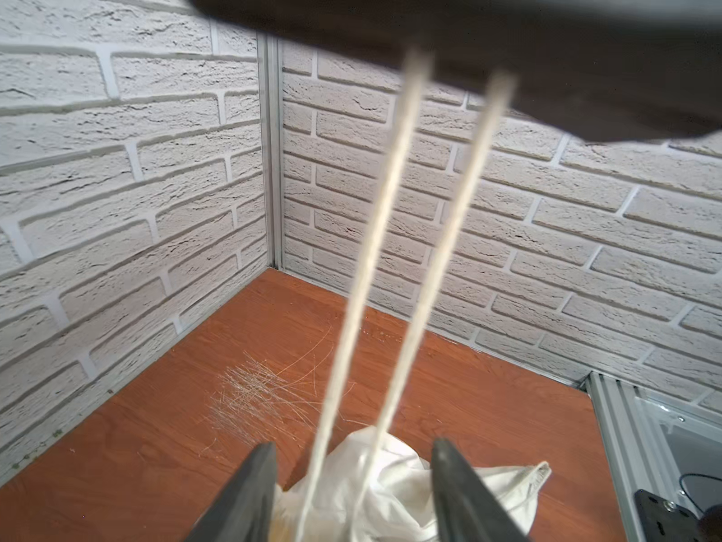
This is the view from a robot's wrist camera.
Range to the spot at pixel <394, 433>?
Approx. 0.445 m
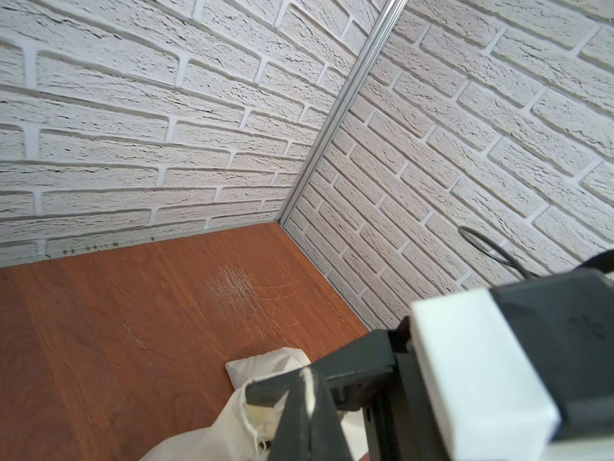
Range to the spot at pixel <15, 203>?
Approx. 0.376 m
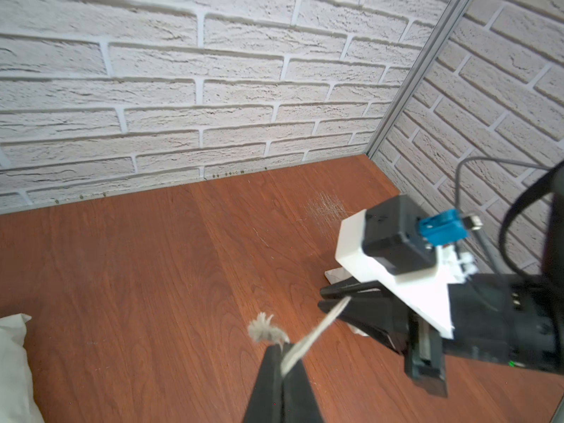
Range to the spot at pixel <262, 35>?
Approx. 0.422 m
